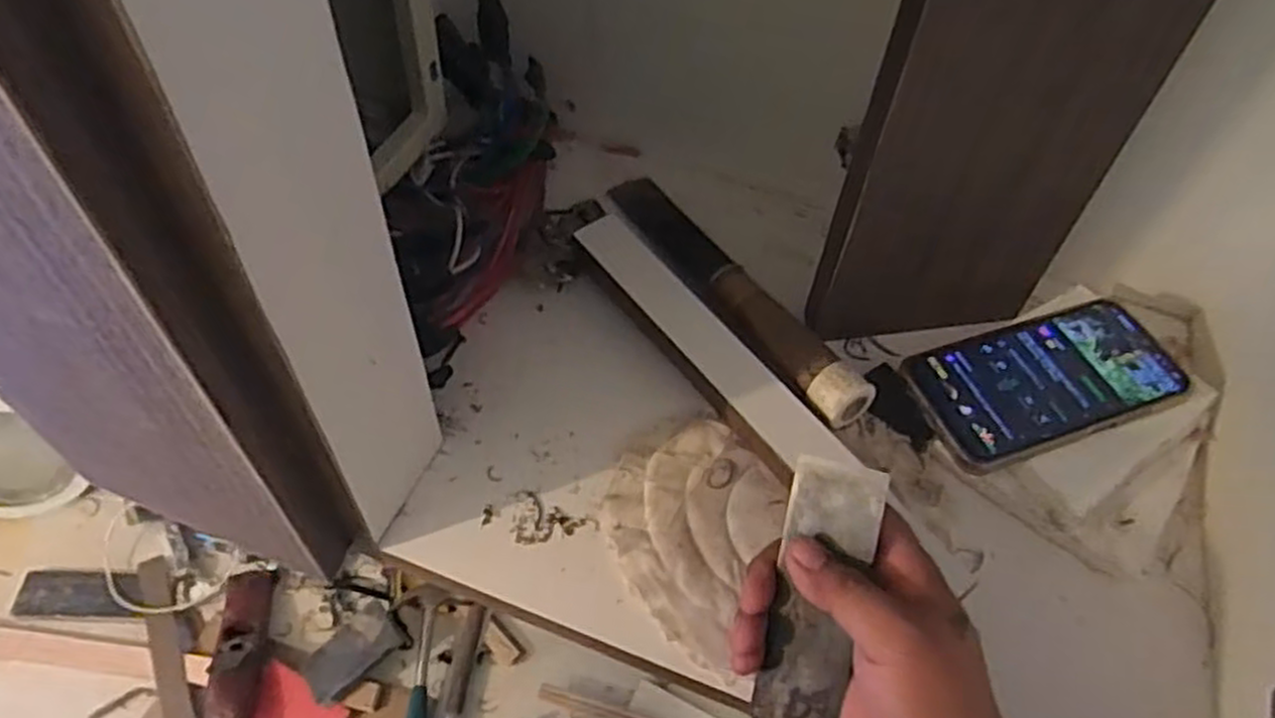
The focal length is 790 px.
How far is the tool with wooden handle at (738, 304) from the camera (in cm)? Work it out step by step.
Edges: (618, 184), (861, 415)
Physical span parallel to the image plane ~ 22.1 cm
Span in the image = sqrt((861 - 618)**2 + (415 - 184)**2) = 335 px
Distance = focal length * physical span / span in the image = 790 * 22.1 / 335 = 52.1 cm
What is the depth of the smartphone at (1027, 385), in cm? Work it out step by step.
Edges: (930, 425), (1164, 348)
Physical span parallel to the image plane ~ 14.9 cm
Span in the image = sqrt((1164 - 930)**2 + (425 - 348)**2) = 246 px
Distance = focal length * physical span / span in the image = 790 * 14.9 / 246 = 47.8 cm
